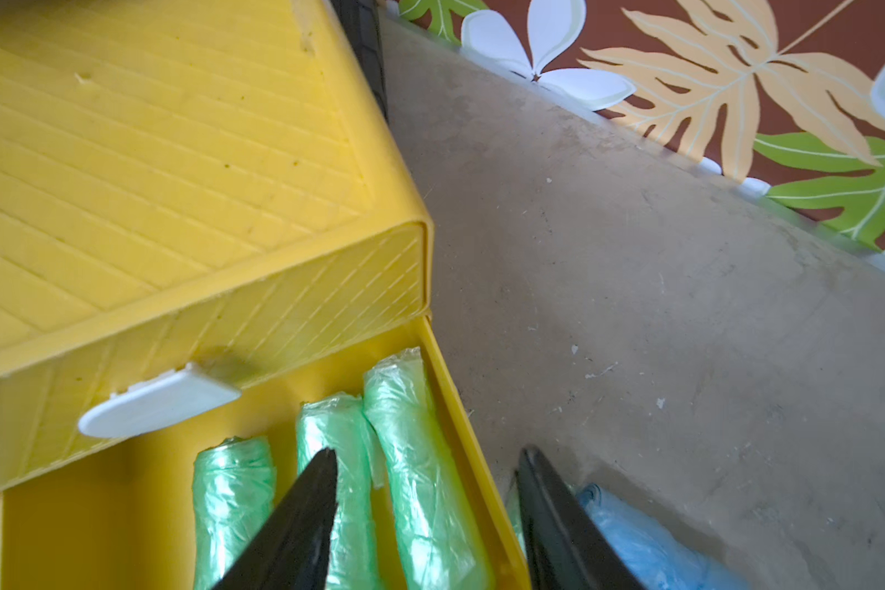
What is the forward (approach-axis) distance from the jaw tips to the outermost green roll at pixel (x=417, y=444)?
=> 61 millimeters
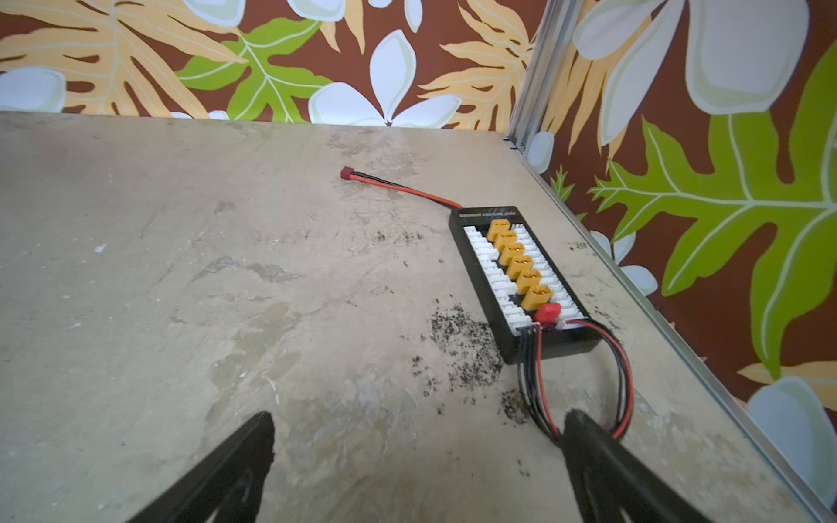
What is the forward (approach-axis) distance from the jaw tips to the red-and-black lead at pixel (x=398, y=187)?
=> 251 millimeters
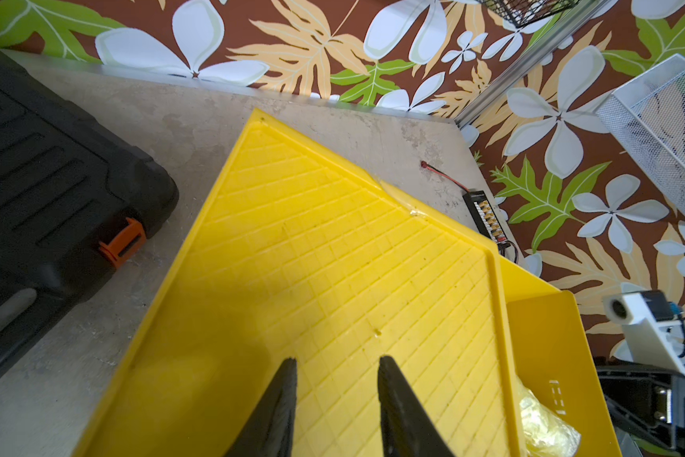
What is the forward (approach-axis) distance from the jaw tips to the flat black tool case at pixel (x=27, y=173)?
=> 138 millimeters
